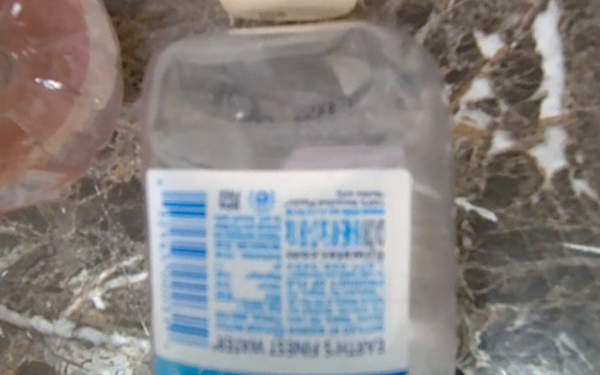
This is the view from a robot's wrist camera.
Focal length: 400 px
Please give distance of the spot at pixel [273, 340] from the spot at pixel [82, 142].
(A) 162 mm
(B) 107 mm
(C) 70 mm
C

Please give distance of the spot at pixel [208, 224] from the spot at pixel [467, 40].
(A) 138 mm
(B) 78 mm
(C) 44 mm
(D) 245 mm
B

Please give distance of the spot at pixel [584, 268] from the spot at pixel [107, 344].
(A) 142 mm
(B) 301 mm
A

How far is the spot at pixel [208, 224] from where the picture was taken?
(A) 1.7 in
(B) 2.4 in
B

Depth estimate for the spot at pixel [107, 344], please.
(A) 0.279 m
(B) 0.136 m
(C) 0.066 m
B

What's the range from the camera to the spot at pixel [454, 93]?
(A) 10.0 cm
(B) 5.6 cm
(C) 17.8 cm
A

